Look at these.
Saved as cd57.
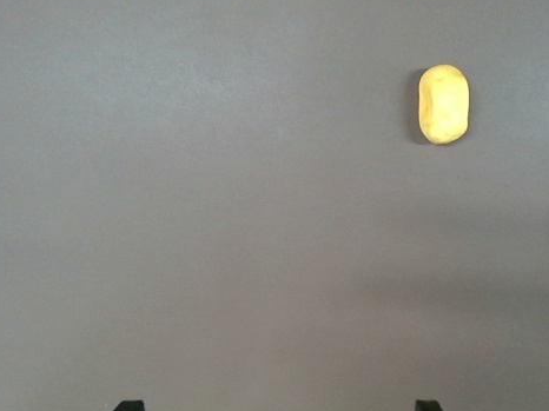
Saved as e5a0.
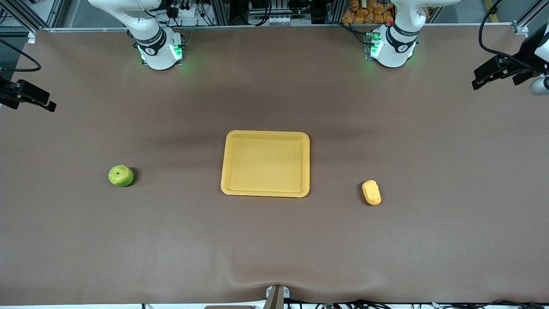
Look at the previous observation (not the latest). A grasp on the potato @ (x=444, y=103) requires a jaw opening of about six centimetres.
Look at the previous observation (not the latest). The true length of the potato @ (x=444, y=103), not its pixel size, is nine centimetres.
